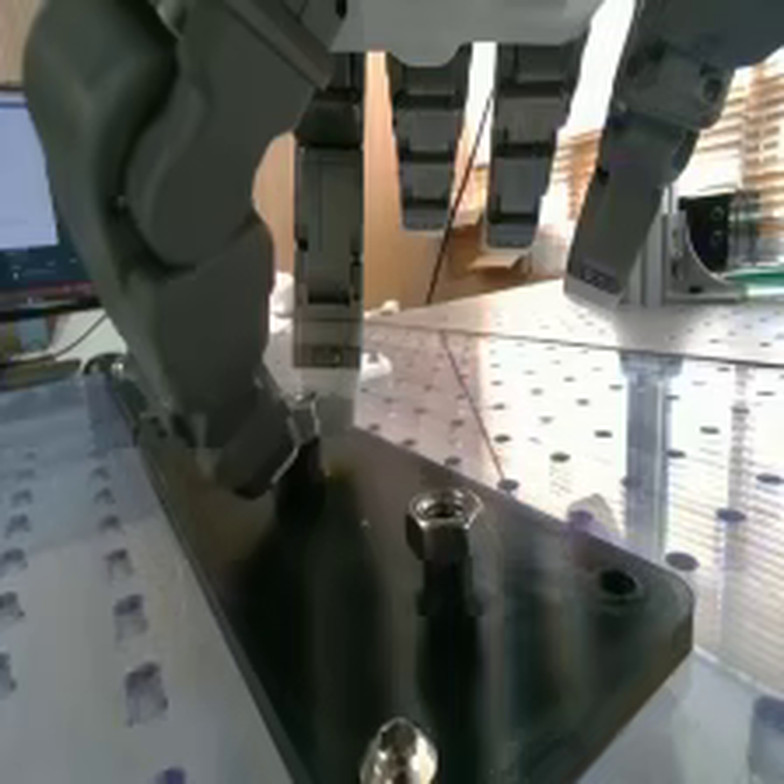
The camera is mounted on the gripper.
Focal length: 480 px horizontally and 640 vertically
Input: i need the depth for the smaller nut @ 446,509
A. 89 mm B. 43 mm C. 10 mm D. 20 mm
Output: A.
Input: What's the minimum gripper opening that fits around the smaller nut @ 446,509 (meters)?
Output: 0.011 m
